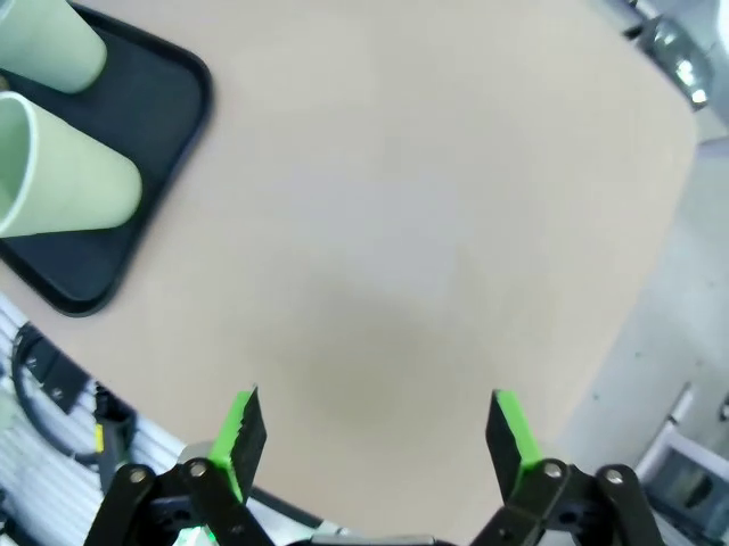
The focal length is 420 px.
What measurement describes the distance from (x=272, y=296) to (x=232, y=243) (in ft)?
0.18

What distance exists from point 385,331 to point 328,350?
0.05m

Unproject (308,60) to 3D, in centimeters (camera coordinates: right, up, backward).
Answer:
(-3.8, 19.3, -31.9)

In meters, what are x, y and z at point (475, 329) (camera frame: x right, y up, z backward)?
(0.101, -0.036, -0.328)

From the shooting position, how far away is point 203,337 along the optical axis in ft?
1.10

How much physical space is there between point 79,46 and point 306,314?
291mm

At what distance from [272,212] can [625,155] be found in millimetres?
319

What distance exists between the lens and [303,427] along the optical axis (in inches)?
13.40

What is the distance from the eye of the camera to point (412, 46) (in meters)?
0.31

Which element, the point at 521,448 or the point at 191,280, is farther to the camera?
the point at 191,280

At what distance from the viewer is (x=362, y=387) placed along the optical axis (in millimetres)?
336

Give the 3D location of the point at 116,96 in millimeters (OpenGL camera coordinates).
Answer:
(-203, 164, -292)

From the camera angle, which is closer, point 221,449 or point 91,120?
point 221,449

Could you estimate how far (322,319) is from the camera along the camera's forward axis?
333mm

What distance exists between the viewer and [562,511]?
0.279 ft

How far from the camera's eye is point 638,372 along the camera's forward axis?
968 millimetres

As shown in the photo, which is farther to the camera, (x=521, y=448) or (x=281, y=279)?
(x=281, y=279)

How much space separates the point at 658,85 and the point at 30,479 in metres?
0.97

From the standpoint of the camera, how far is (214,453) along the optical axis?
10.1 cm

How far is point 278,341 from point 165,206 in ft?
0.49

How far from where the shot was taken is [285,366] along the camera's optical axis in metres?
0.34
